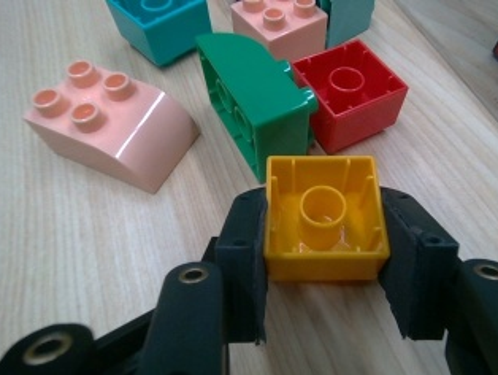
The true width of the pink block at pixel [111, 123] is 34 millimeters.
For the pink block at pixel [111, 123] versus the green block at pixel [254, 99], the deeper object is the pink block.
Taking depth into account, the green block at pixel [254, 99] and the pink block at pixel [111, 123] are 55 millimeters apart.
